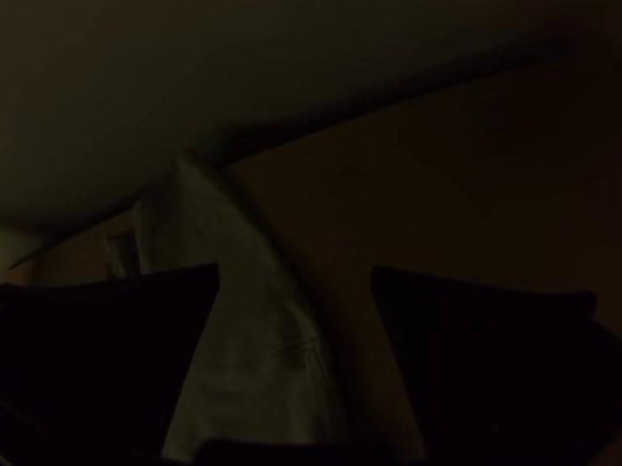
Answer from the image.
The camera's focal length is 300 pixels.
1. how far between the spot at column 338, row 23 and the spot at column 202, row 210
A) 293 mm
B) 505 mm
C) 170 mm
D) 99 mm
C) 170 mm
2. Quick one: the spot at column 202, row 210 nearer the lens than the spot at column 338, row 23?
A) Yes
B) No
B) No
3. How far is the spot at column 68, row 51 from me, looking through this camera?
A) 109 mm
B) 67 mm
A) 109 mm
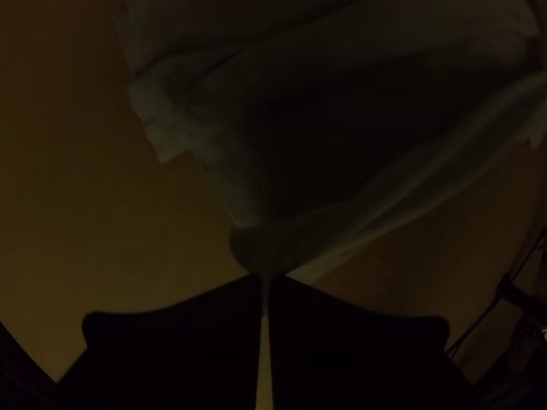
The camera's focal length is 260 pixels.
4. how far between the spot at column 68, row 158 and the spot at column 113, row 211
A) 252 mm
B) 86 mm
C) 50 mm
D) 147 mm
C) 50 mm
5. Quick one: the spot at column 475, row 238 nearer the lens than the spot at column 68, row 158?
A) No
B) Yes
A) No
6. How far is the spot at column 358, row 45 from me, looking through this camera?
A) 78 mm
B) 143 mm
C) 43 mm
B) 143 mm
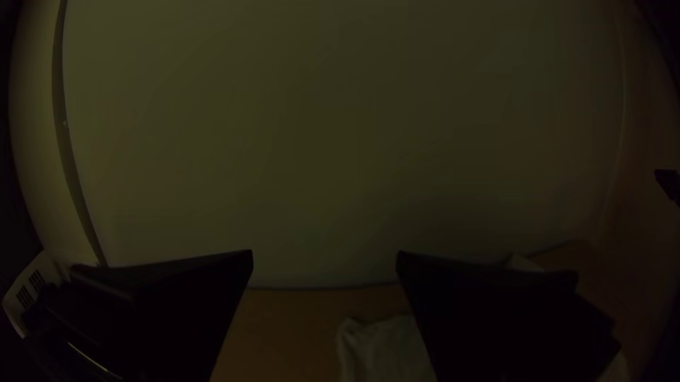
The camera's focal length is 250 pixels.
7. how far between the spot at column 284, row 212 and the spot at column 250, row 193
A) 306 mm
B) 67 mm
C) 144 mm
D) 31 mm
B) 67 mm
8. How far is the spot at column 250, row 193 from me, looking through this camera?
A) 740 mm
B) 2533 mm
C) 1369 mm
D) 400 mm
D) 400 mm
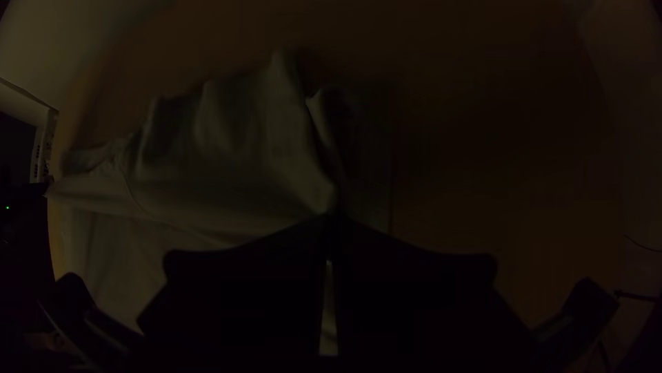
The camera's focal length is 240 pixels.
9. how far between the spot at column 192, row 21 and the spot at column 262, row 197
A) 814 mm
B) 382 mm
C) 558 mm
D) 262 mm
D) 262 mm
10. How far is the spot at column 272, row 140 from me, looking through this camera?
A) 89 mm
B) 146 mm
C) 54 mm
B) 146 mm
